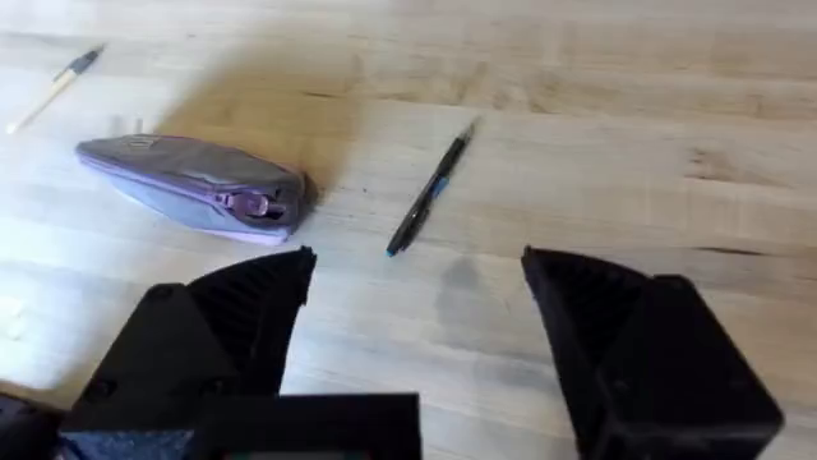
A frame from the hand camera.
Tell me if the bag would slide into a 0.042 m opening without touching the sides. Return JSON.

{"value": false}

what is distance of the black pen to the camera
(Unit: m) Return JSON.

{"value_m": 0.447}

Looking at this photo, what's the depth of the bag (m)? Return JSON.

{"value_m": 0.402}

